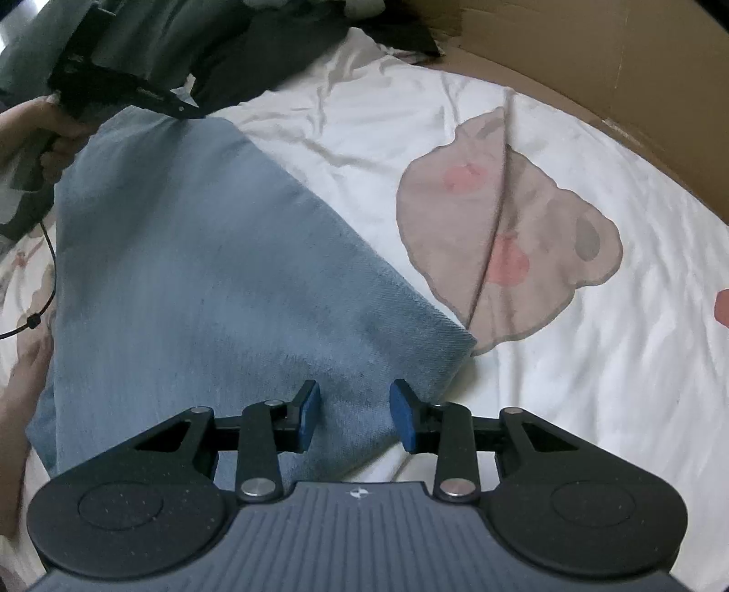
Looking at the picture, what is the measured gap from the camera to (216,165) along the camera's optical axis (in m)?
0.25

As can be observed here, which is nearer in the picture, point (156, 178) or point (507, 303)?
point (507, 303)

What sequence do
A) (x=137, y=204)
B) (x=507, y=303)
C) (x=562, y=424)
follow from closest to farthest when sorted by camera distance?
(x=562, y=424) → (x=507, y=303) → (x=137, y=204)

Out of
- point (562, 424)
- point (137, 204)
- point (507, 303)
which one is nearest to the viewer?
point (562, 424)

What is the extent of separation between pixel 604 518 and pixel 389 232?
20.3 cm

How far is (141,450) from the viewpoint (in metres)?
0.06

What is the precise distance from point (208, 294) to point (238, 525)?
0.600 feet

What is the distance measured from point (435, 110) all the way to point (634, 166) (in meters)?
0.21

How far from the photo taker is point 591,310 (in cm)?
17.2

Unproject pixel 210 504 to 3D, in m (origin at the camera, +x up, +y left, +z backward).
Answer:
(-0.035, 0.028, -0.049)

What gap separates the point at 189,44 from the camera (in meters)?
0.39

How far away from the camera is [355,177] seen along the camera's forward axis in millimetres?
257

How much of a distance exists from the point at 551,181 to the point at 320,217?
0.18m

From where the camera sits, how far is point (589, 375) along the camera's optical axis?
0.506 ft

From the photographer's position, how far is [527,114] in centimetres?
27.8

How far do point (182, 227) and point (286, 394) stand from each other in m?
0.16

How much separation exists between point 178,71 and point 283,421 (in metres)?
0.64

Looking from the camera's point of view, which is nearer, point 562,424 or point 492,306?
point 562,424

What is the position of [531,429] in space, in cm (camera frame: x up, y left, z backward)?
(-3.2, -4.4, -7.8)

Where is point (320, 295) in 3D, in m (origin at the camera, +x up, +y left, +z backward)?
(0.008, 0.025, -0.185)

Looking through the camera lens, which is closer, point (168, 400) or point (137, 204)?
point (168, 400)

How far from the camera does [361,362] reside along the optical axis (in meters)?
0.15

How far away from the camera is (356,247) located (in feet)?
0.62
